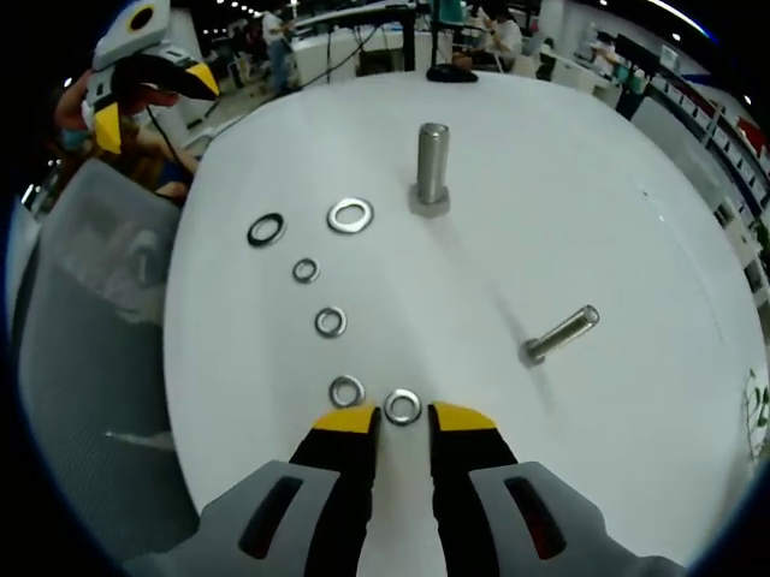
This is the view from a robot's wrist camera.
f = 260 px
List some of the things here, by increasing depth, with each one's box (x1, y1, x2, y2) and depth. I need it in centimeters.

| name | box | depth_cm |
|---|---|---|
| silver metal bolt | [525, 305, 600, 362] | 8.0 |
| metal washer | [384, 389, 422, 426] | 12.2 |
| silver metal bolt | [416, 123, 449, 204] | 12.8 |
| metal washer | [328, 375, 366, 409] | 12.8 |
| metal washer | [315, 307, 346, 338] | 14.2 |
| metal washer | [247, 213, 286, 248] | 17.8 |
| metal washer | [327, 198, 373, 234] | 18.0 |

